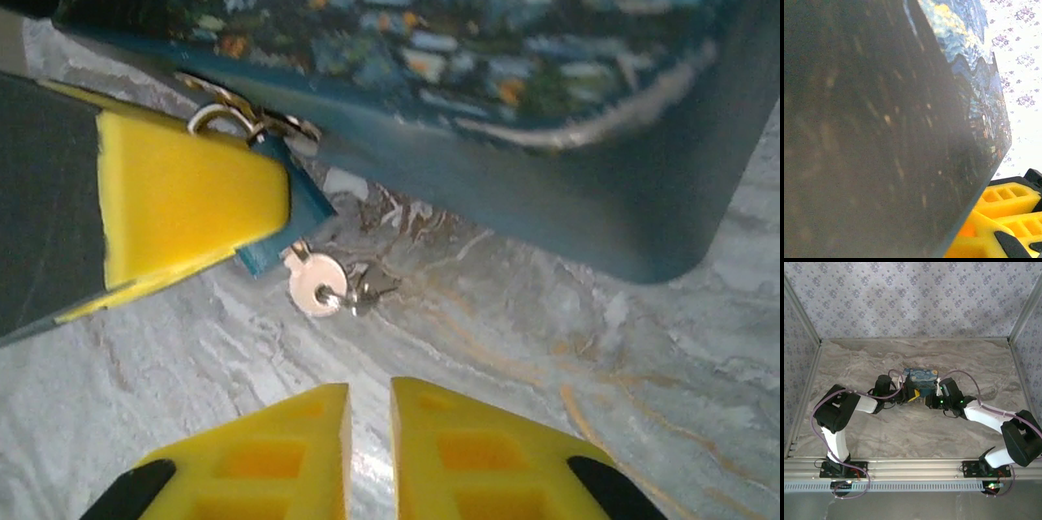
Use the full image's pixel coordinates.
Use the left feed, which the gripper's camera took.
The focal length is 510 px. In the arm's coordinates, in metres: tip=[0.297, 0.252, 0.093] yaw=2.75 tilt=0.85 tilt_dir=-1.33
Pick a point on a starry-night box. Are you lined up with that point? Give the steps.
Starry-night box: pixel (468, 45)
Going straight down, the gripper lands at: (510, 370)
Offset right in the picture ≈ 0.036 m (measured in the arm's xy plane; from this camera angle, the point appears left of the landing spot)
Offset up in the picture ≈ 0.046 m
Picture right, in the arm's axes = (cos(yaw), sin(yaw)) = (cos(2.75), sin(2.75)) = (-0.924, 0.382)
Picture up, in the arm's axes = (-sin(yaw), cos(yaw)) = (-0.382, -0.924)
Move = offset right × picture right + offset up × picture up = 0.036 × (-0.924, 0.382) + 0.046 × (-0.382, -0.924) = (-0.051, -0.029) m
New position = tip + move = (0.297, 0.252) + (-0.051, -0.029) = (0.246, 0.223) m
Distance to move = √((-0.051)² + (-0.029)²) = 0.059 m
Lined up (within 0.02 m)? 0.059 ≥ 0.02, so no
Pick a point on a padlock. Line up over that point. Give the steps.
Padlock: pixel (304, 215)
Going straight down, the gripper lands at: (510, 370)
Offset right in the picture ≈ -0.018 m
Offset up in the picture ≈ 0.039 m
Picture right, in the arm's axes = (cos(yaw), sin(yaw)) = (cos(2.75), sin(2.75)) = (-0.924, 0.382)
Picture up, in the arm's axes = (-sin(yaw), cos(yaw)) = (-0.382, -0.924)
Move = offset right × picture right + offset up × picture up = -0.018 × (-0.924, 0.382) + 0.039 × (-0.382, -0.924) = (0.002, -0.043) m
New position = tip + move = (0.297, 0.252) + (0.002, -0.043) = (0.299, 0.209) m
Distance to move = √(0.002² + (-0.043)²) = 0.043 m
Lined up before moving (within 0.02 m)? 0.043 ≥ 0.02, so no
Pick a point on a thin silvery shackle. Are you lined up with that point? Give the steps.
Thin silvery shackle: pixel (227, 115)
Going straight down, the gripper lands at: (510, 370)
Offset right in the picture ≈ -0.030 m
Offset up in the picture ≈ 0.061 m
Picture right, in the arm's axes = (cos(yaw), sin(yaw)) = (cos(2.75), sin(2.75)) = (-0.924, 0.382)
Picture up, in the arm's axes = (-sin(yaw), cos(yaw)) = (-0.382, -0.924)
Move = offset right × picture right + offset up × picture up = -0.030 × (-0.924, 0.382) + 0.061 × (-0.382, -0.924) = (0.004, -0.068) m
New position = tip + move = (0.297, 0.252) + (0.004, -0.068) = (0.301, 0.184) m
Distance to move = √(0.004² + (-0.068)²) = 0.068 m
Lined up (within 0.02 m)? 0.068 ≥ 0.02, so no
